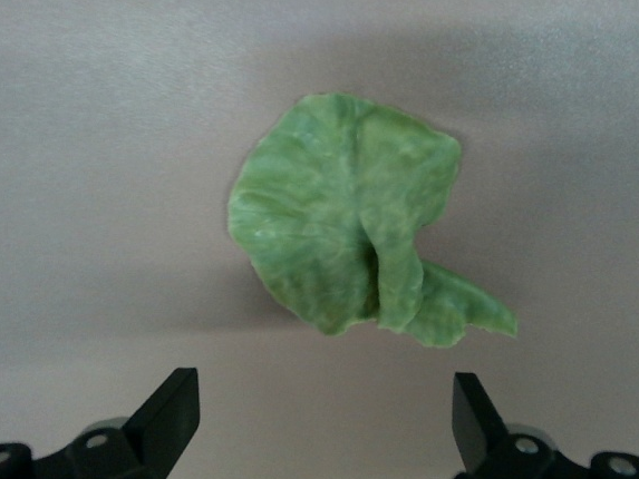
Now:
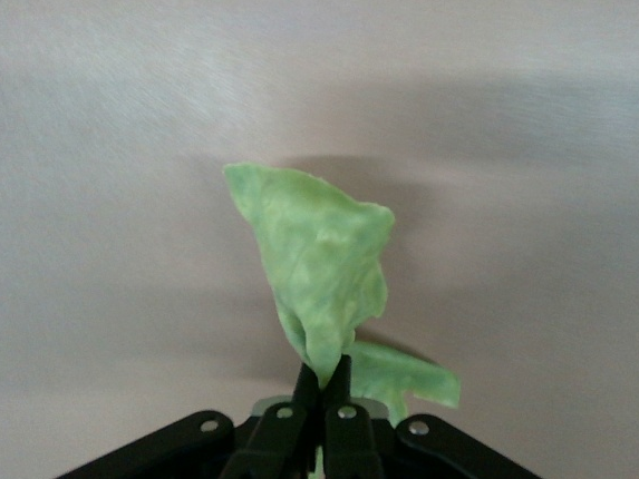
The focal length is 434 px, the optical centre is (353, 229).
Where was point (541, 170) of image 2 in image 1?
[610, 90]
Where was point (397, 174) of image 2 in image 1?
[479, 101]
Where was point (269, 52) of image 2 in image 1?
out of view
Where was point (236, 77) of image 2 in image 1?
[328, 13]
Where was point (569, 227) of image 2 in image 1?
[633, 143]
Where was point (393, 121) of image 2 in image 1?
[475, 50]
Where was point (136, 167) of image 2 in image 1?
[231, 109]
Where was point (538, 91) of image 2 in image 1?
[610, 13]
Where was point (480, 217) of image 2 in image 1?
[553, 139]
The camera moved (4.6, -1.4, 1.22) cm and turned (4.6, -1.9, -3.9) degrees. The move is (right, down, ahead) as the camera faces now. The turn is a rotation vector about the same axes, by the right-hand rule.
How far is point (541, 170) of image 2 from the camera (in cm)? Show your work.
Match in image 1: (610, 90)
Lens distortion: small
Corrected for the turn = (610, 90) rotated by (-4.6, 1.9, 3.9) degrees = (632, 143)
Parallax in x = 632 - 541 = 91 px
Pixels from centre = 632 - 353 = 279 px
Depth = (focal length * move right - pixels from centre * move ahead) / parallax = (434 * 4.6 - 279 * 1.22) / 91 = (1996.4 - 340.38) / 91 = 1656.02 / 91 = 18.2 cm
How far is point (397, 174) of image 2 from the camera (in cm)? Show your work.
Match in image 1: (479, 101)
Lens distortion: small
Corrected for the turn = (479, 101) rotated by (-4.6, 1.9, 3.9) degrees = (499, 146)
Parallax in x = 499 - 397 = 102 px
Pixels from centre = 499 - 353 = 146 px
Depth = (focal length * move right - pixels from centre * move ahead) / parallax = (434 * 4.6 - 146 * 1.22) / 102 = (1996.4 - 178.12) / 102 = 1818.28 / 102 = 17.8 cm
